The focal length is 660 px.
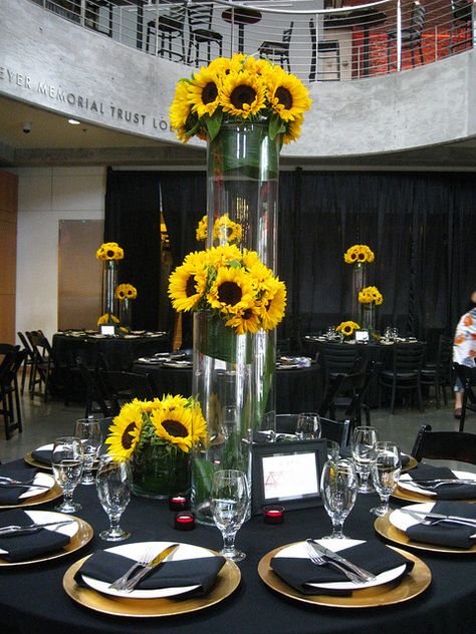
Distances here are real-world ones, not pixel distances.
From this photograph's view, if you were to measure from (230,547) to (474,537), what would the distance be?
23.0 inches

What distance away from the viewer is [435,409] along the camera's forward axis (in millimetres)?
8773

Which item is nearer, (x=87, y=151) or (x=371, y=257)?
(x=371, y=257)

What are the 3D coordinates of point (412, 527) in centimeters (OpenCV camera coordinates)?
(44, 53, 164)

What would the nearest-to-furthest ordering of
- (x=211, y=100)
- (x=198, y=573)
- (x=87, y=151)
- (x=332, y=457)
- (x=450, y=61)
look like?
1. (x=198, y=573)
2. (x=332, y=457)
3. (x=211, y=100)
4. (x=450, y=61)
5. (x=87, y=151)

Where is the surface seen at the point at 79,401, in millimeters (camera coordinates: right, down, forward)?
(-2152, 1155, 8930)

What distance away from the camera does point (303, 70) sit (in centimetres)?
1153

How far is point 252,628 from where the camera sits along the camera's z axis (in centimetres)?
119

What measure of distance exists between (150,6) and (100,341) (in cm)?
518

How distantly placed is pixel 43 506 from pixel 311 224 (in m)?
11.3

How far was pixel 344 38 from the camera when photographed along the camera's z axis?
12.3m

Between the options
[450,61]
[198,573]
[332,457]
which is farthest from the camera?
[450,61]

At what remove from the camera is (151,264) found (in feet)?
42.2

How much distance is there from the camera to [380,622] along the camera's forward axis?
1220mm

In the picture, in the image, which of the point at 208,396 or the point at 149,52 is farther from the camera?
the point at 149,52

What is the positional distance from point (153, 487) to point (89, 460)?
0.28 meters

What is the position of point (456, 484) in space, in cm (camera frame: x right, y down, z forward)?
(69, 53, 207)

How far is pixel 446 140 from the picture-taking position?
9.30m

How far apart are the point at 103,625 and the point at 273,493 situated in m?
0.76

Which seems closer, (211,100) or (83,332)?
(211,100)

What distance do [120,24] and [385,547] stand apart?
9.32 m

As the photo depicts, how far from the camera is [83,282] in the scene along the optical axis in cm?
1239

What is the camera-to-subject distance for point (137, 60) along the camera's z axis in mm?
9266
